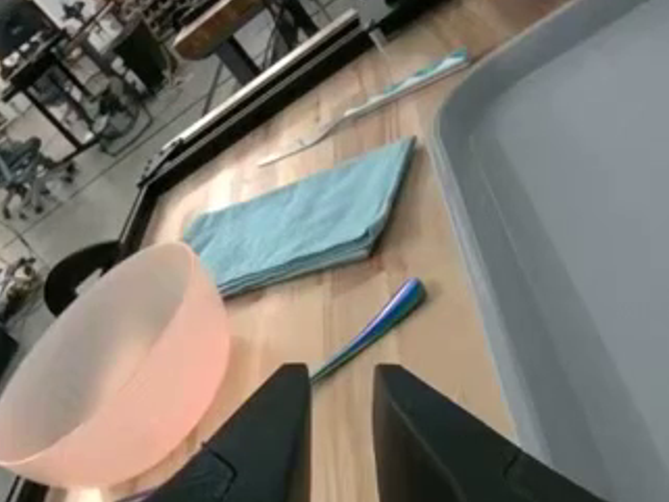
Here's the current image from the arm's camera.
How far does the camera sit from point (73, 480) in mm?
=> 360
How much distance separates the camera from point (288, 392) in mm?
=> 92
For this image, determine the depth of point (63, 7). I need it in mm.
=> 5409
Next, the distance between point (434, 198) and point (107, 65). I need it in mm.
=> 5802
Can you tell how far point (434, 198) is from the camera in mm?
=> 415
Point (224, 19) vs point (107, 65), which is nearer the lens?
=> point (224, 19)
